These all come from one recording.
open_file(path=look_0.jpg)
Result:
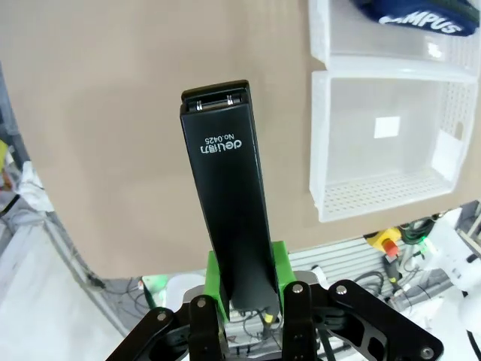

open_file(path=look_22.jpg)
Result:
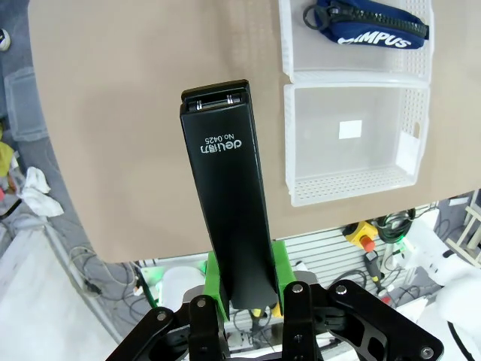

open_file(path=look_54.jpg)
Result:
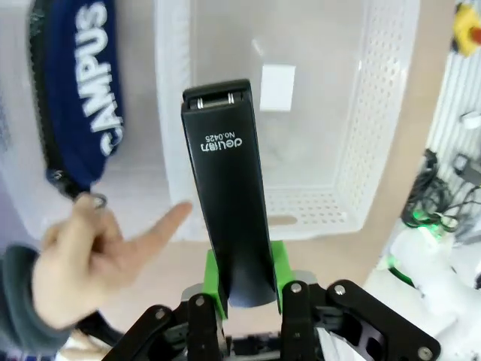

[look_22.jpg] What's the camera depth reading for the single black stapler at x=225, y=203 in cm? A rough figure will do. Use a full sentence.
The image puts the single black stapler at x=225, y=203 at a depth of 11 centimetres.
